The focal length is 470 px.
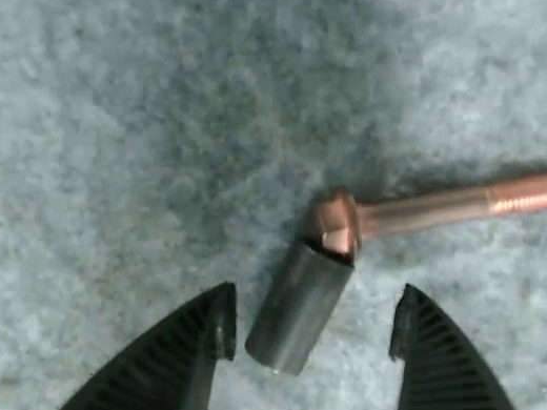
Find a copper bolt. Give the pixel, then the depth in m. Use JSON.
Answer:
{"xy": [450, 208], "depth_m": 0.124}

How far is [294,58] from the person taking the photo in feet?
0.41

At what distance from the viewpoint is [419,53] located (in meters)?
0.13

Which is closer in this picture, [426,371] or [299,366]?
[426,371]

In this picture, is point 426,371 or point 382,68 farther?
point 382,68

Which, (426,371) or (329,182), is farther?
(329,182)

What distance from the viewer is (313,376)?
14.1 centimetres

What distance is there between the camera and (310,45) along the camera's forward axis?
12.5 centimetres

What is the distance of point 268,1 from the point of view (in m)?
0.12

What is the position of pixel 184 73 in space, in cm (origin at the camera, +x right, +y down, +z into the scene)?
(-2.4, -3.5, 12.6)

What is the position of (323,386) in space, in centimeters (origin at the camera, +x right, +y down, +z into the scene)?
(1.5, 5.4, 14.1)

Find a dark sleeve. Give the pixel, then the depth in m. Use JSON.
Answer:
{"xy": [300, 307], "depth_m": 0.123}

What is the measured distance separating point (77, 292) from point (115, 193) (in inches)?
1.24

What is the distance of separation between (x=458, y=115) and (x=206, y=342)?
0.09 meters

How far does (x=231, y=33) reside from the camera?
0.12 metres

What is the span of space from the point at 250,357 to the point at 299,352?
0.02m

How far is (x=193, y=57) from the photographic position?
0.13m

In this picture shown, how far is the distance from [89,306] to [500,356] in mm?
121

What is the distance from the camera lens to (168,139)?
0.13 metres
